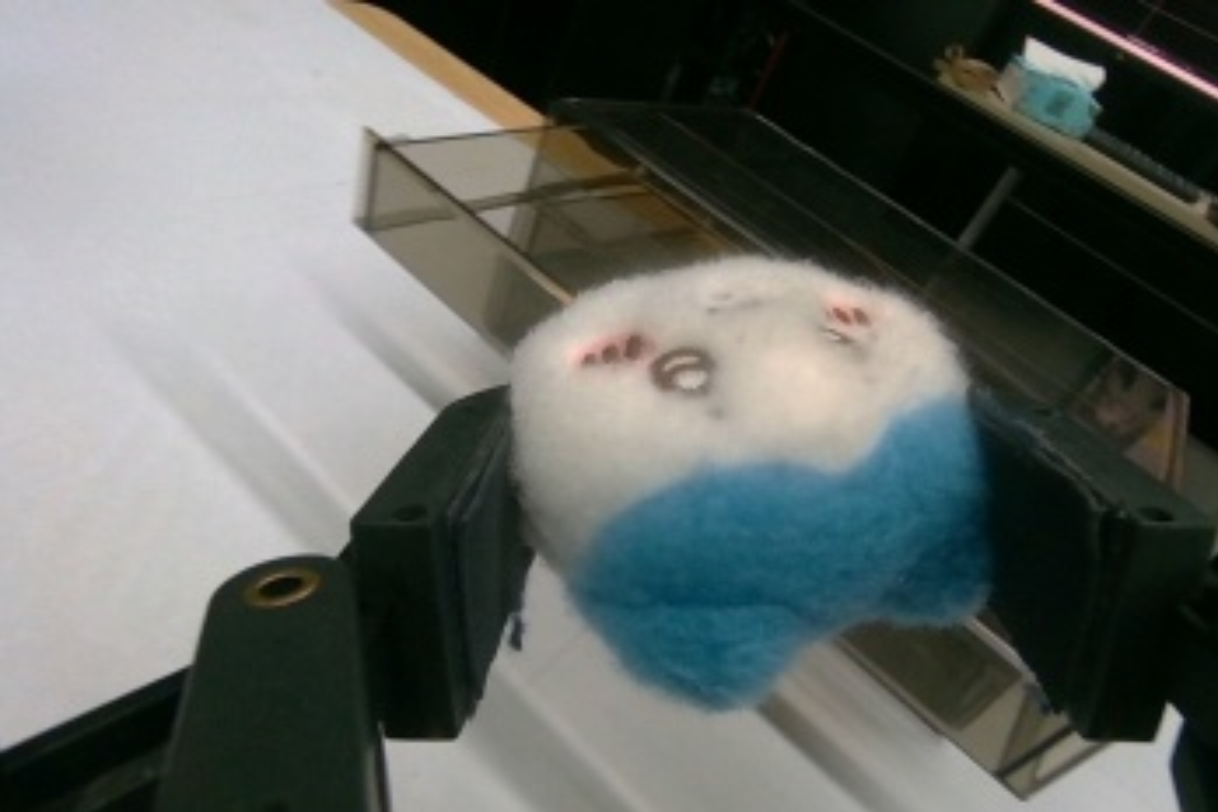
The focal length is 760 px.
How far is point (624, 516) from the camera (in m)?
0.08
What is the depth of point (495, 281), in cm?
19.5
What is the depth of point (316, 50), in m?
0.47
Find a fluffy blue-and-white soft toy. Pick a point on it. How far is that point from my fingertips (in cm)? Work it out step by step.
Where the fingertips would meet: pixel (744, 478), depth ≈ 11.2 cm
Fluffy blue-and-white soft toy: pixel (750, 477), depth ≈ 8.0 cm
Ahead = object depth − fingertip depth = 8.0 − 11.2 = -3.2 cm
Right of the fingertips ≈ -0.2 cm
Down from the fingertips ≈ -0.2 cm
Distance = √(ahead² + right² + down²) = √((-3.2)² + (-0.2)² + (-0.2)²) = 3.2 cm
